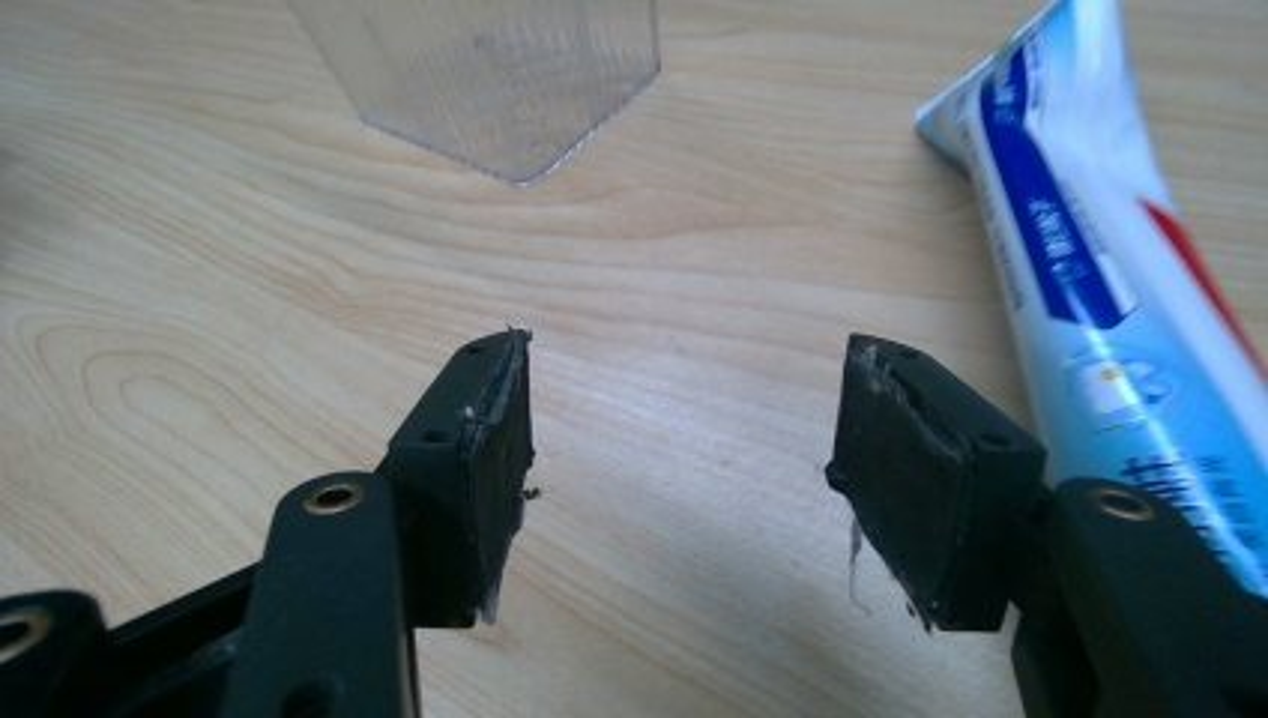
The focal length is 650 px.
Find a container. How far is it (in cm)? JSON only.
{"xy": [494, 76], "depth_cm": 18.6}
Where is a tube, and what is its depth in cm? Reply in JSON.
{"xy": [1078, 255], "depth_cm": 12.0}
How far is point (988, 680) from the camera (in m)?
0.115
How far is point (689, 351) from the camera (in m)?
0.167
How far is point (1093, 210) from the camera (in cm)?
13.0
